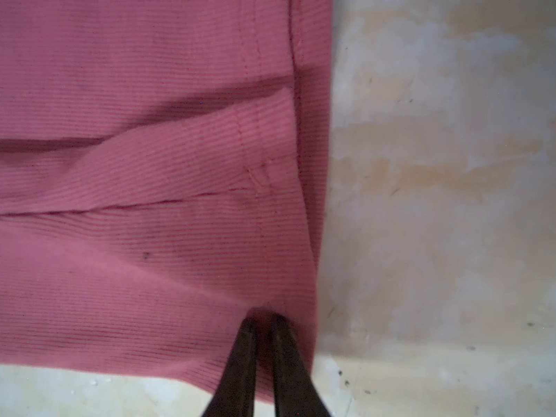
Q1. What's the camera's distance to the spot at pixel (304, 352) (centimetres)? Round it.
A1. 10 centimetres

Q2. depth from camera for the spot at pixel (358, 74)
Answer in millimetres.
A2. 88 millimetres

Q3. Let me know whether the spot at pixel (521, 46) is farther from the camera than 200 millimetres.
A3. No

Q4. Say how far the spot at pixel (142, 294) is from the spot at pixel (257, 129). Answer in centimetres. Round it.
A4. 8 centimetres

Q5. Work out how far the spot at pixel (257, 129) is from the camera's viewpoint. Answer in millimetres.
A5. 83 millimetres

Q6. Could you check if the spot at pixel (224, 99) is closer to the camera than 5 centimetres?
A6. No

